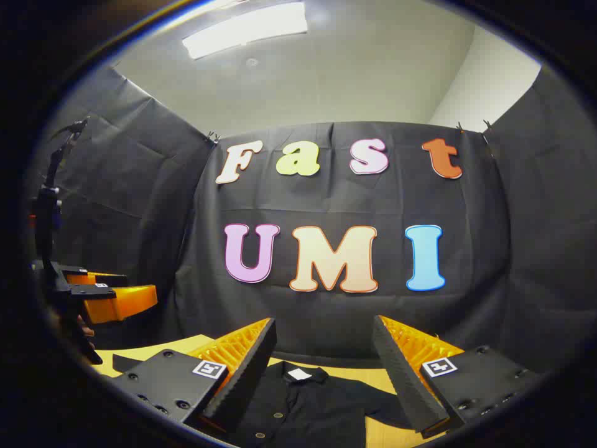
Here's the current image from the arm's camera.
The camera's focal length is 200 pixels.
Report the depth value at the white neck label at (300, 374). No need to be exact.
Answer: 47 cm
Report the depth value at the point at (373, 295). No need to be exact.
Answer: 71 cm
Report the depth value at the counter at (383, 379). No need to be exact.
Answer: 41 cm
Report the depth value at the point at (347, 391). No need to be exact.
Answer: 37 cm
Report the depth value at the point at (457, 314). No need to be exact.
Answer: 57 cm
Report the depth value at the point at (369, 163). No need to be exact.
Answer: 92 cm
